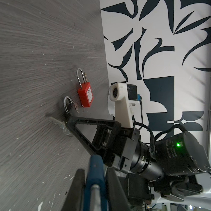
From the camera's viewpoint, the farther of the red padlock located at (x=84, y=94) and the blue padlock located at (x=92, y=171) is the red padlock.
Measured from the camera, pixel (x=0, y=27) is 12.6 cm away.
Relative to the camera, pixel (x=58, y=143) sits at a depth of 21.6 cm.
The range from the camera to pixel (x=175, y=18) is 55.9 cm.
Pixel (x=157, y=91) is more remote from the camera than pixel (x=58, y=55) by 42.7 cm.
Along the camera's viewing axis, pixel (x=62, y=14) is 25.0 cm out.
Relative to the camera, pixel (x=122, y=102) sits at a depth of 24.5 cm.
